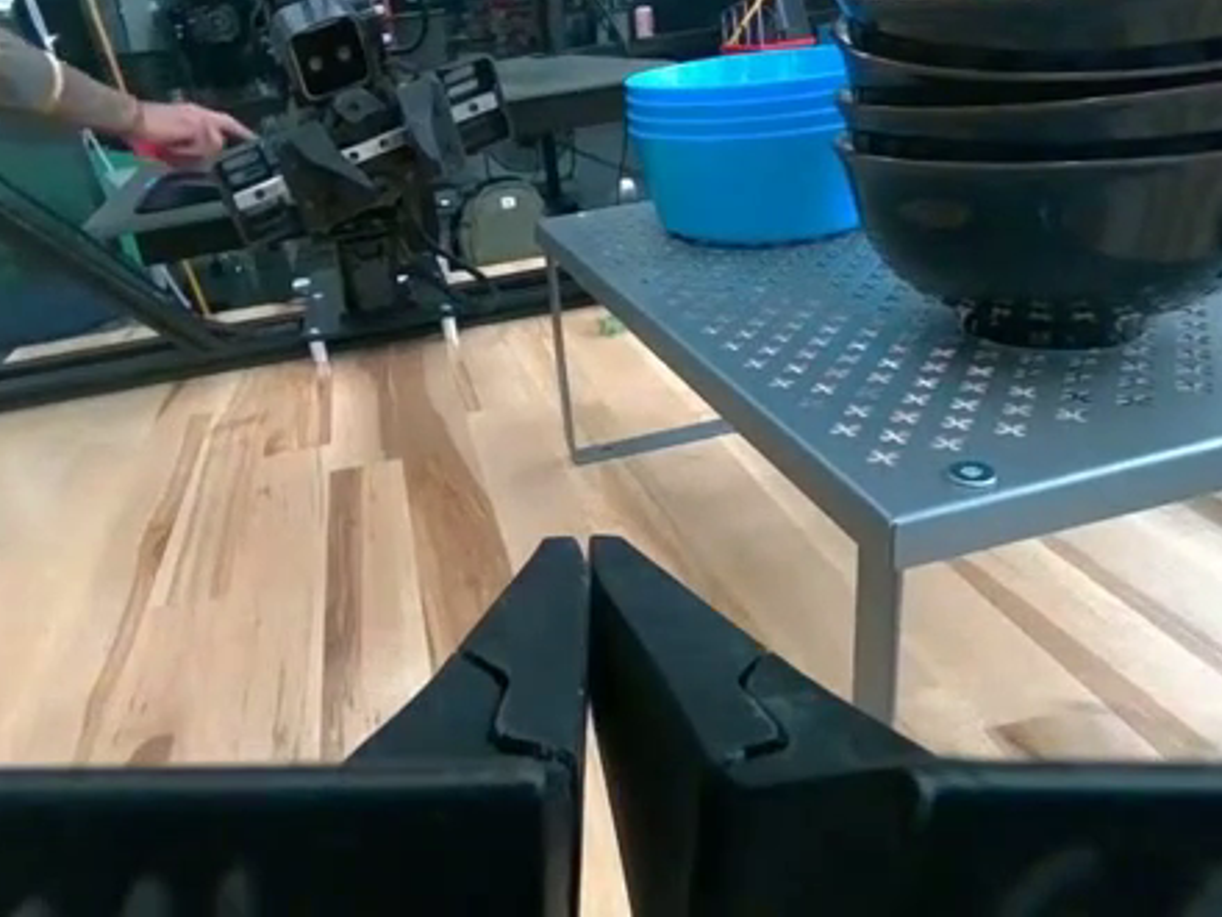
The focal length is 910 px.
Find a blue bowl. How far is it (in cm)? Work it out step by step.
Location: (745, 190)
Edges: (743, 138), (745, 247)
Span in pixels = √((745 - 743)² + (247 - 138)²) = 109 px
True span ≈ 4.3 cm
Distance from the camera = focal length × true span / span in pixels = 910 × 4.3 / 109 = 35.9 cm
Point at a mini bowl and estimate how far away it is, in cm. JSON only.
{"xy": [1065, 248], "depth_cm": 20.8}
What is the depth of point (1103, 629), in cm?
33.6
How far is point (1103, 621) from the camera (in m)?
0.34
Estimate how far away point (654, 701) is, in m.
0.07
